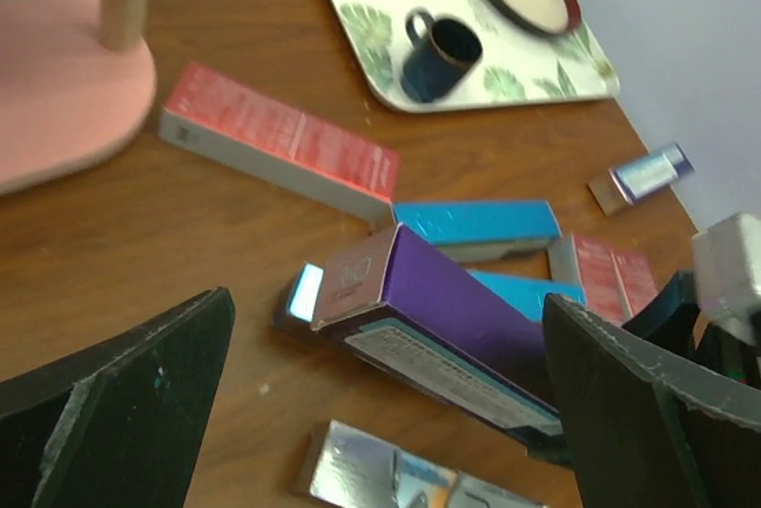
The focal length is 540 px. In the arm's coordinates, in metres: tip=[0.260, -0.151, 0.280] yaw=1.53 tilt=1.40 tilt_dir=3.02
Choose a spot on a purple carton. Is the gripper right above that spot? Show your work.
Purple carton: at (413, 314)
Going straight down, the gripper lands at: (214, 437)
Gap right in the picture ≈ 0.036 m
Gap up in the picture ≈ 0.019 m
Picture right, in the arm's axes = (cos(yaw), sin(yaw)) = (cos(1.53), sin(1.53)) = (0.041, 0.999)
Picture up, in the arm's axes = (-sin(yaw), cos(yaw)) = (-0.999, 0.041)
Move = gap right × picture right + gap up × picture up = 0.036 × (0.041, 0.999) + 0.019 × (-0.999, 0.041) = (-0.018, 0.037) m
New position = tip + move = (0.260, -0.151) + (-0.018, 0.037) = (0.242, -0.114) m
Length of the move = √((-0.018)² + 0.037²) = 0.041 m
Lined up (within 0.02 m)? 0.041 ≥ 0.02, so no
